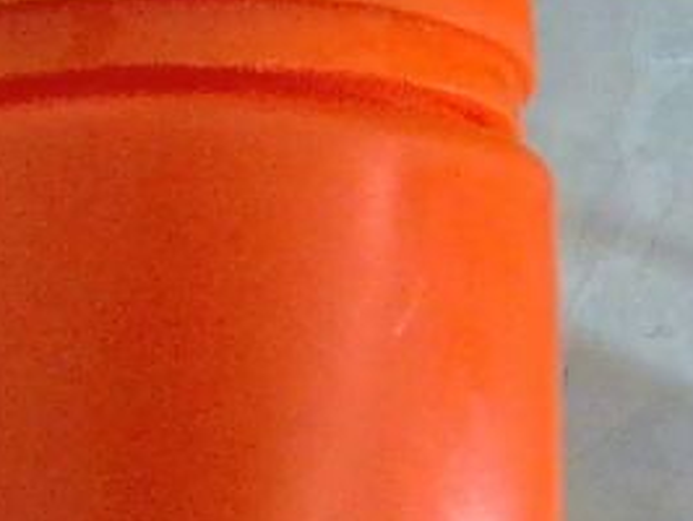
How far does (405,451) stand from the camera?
6.1 cm

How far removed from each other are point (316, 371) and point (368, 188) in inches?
0.44

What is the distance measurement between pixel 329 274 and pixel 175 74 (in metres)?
0.015

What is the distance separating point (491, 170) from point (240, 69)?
1.8cm

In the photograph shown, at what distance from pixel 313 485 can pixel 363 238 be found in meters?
0.015

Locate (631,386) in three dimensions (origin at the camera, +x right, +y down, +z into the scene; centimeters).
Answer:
(10.1, 4.6, 38.7)

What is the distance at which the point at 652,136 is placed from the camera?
47.9 centimetres

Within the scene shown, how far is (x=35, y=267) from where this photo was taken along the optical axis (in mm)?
56

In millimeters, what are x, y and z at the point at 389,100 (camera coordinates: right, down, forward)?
(2, -10, 66)

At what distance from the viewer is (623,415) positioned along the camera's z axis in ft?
1.238

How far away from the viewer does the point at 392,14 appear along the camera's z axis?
0.214 ft

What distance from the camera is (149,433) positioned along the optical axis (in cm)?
5.5

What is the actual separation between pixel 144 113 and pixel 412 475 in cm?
2.6

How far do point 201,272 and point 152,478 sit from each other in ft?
0.038

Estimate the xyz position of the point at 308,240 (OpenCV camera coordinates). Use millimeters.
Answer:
(-2, -1, 59)

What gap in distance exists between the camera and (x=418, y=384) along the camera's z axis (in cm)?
6.2

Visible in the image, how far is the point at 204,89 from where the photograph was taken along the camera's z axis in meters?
0.061

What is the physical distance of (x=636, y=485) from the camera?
361 millimetres
